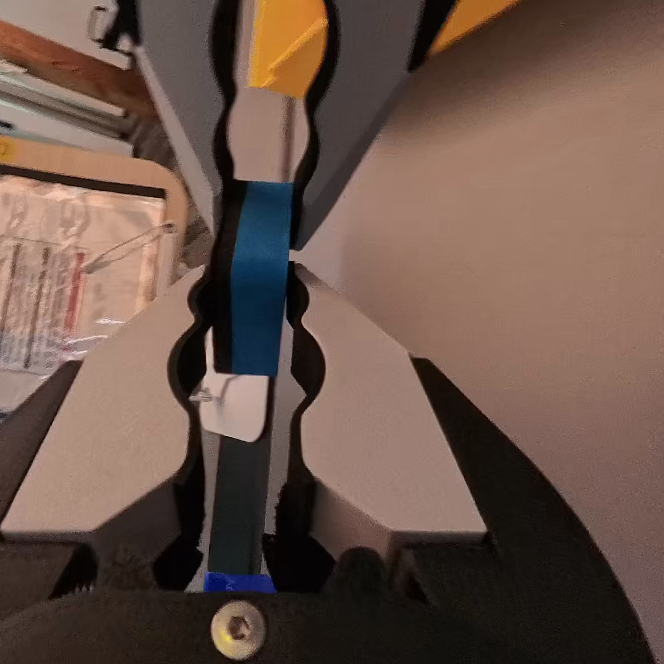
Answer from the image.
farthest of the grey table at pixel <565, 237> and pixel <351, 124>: The grey table at pixel <565, 237>.
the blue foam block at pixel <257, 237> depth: 0.124 m.
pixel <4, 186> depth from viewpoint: 0.390 m.
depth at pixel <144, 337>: 0.096 m.
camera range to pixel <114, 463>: 0.069 m.
